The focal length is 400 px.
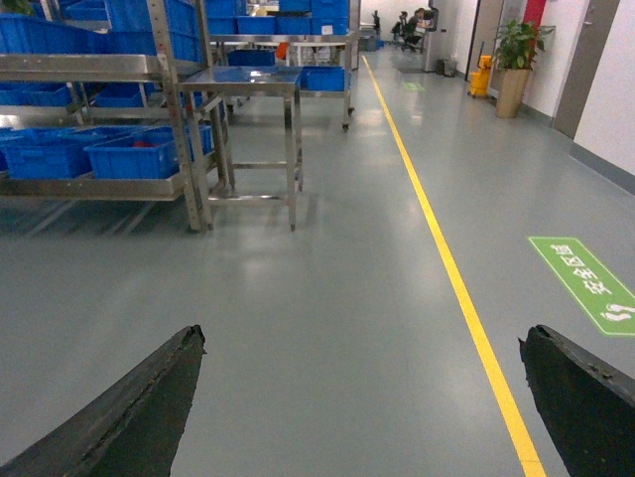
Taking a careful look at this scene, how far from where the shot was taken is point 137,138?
2270mm

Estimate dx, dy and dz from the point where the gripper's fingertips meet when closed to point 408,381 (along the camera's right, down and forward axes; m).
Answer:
(0.271, 0.423, 1.217)

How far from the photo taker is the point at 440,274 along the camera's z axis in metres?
1.844

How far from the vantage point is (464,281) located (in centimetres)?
180.0

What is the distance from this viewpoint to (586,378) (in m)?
0.081

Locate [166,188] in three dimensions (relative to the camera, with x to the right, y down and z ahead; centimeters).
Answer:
(-75.5, -28.0, 191.0)

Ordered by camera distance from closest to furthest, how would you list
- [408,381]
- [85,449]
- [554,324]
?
[85,449], [408,381], [554,324]

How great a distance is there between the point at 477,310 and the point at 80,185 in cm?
190.4

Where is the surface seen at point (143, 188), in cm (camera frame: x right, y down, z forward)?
(-86.5, -28.0, 190.8)

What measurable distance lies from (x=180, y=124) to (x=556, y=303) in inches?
72.98

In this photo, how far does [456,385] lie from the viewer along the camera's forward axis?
1.307 m

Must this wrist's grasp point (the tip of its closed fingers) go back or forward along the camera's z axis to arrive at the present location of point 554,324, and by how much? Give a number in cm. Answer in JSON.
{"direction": "forward", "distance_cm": 145.6}

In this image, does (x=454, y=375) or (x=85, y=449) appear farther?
(x=454, y=375)

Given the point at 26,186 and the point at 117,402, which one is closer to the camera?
the point at 117,402

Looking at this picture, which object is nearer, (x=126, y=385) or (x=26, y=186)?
(x=126, y=385)

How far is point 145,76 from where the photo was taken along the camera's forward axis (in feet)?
5.427

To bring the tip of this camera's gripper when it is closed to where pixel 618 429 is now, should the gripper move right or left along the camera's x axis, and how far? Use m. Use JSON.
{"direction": "right", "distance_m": 0.046}

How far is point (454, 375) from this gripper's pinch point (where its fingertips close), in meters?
1.375

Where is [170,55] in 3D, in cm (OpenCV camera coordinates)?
(-67.3, -84.0, 174.1)

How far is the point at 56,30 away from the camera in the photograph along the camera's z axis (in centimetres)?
181.8

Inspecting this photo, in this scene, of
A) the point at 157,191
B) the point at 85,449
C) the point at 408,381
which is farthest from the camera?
the point at 157,191

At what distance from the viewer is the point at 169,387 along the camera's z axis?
0.264 feet

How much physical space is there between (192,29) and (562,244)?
2.345 metres

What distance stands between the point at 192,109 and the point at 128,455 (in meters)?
2.019

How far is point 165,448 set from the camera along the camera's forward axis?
8.2cm

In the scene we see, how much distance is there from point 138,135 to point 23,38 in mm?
689

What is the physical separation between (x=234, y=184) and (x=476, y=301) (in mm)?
1749
